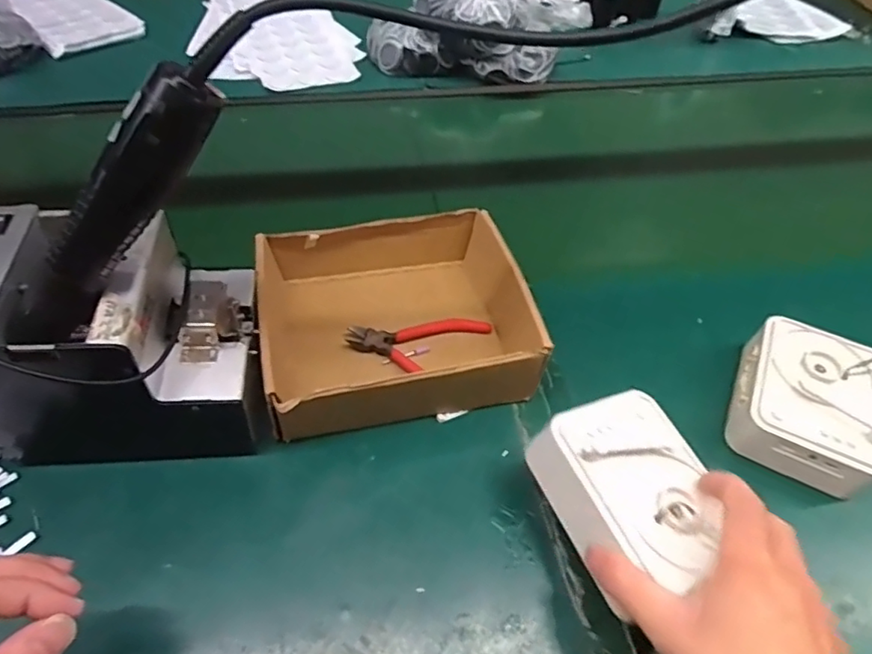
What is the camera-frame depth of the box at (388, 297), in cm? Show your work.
Edges: (260, 357), (545, 322)
True size across the line of sight ~ 24.7 cm
Size in pixels = sqrt((545 - 260)**2 + (357 - 322)**2) = 287 px
Focal length ~ 580 px
Depth = focal length * true size / size in pixels = 580 * 24.7 / 287 = 49.9 cm
